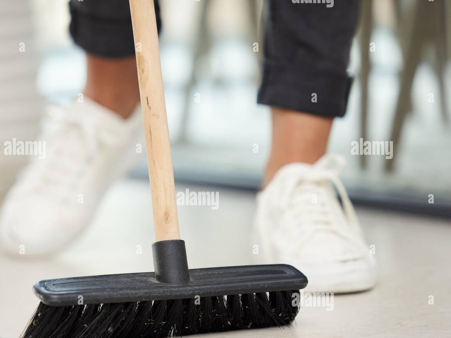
Q: depth from camera for the black broom head
A: approx. 1.121 metres
Q: Could you estimate how far the surface at (x=314, y=230) is from the camera?
A: approx. 1.349 metres
Q: distance the surface at (x=314, y=230) and the black broom head located at (x=159, y=307)
A: approx. 0.304 metres
Q: The surface at (x=388, y=330) is how far from the camera?
A: approx. 1.159 metres
Q: Given 1 metre, is the surface at (x=39, y=192) nearer the camera than that? Write 1 for yes and 0 for no.
A: 0
